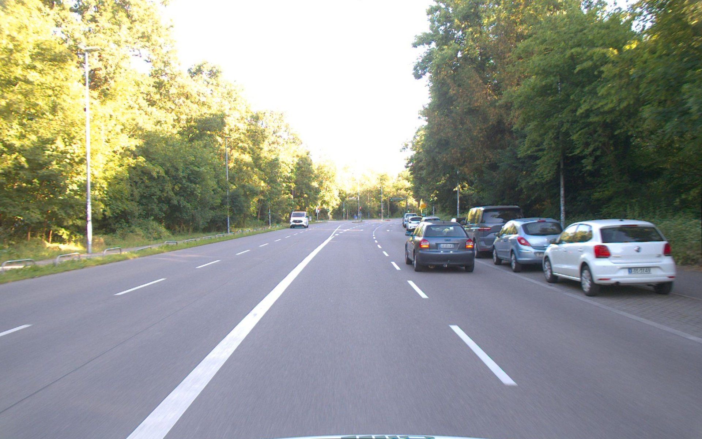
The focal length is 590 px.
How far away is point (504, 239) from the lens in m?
18.4

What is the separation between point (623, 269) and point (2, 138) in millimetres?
26537

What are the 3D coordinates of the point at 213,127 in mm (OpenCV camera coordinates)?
(-12562, -7397, 51792)

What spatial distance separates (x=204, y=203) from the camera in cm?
4745

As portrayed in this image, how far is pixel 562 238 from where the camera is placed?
13.8 m

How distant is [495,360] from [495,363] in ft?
0.25

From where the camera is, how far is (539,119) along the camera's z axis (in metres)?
24.3

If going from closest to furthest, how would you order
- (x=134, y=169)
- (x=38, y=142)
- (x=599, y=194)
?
(x=599, y=194) → (x=38, y=142) → (x=134, y=169)

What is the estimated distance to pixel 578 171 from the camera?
81.4 feet

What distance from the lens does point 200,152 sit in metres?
44.0

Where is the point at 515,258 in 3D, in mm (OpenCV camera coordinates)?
(4576, 1162, 17013)

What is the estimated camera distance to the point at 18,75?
2630 cm

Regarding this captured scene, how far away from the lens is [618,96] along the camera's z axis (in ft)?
57.5

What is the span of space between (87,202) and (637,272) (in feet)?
78.8

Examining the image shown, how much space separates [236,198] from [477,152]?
27.8 metres

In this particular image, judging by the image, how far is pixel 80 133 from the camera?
26.5 metres

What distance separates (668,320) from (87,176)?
2758cm

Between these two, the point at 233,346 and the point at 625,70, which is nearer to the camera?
the point at 233,346

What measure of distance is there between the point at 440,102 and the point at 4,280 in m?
31.9

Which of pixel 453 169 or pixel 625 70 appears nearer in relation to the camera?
pixel 625 70

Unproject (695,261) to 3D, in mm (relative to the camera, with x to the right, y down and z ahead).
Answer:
(9496, 1198, 16524)

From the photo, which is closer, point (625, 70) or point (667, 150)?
point (625, 70)

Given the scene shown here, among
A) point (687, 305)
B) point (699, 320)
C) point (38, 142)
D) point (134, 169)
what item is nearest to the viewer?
point (699, 320)
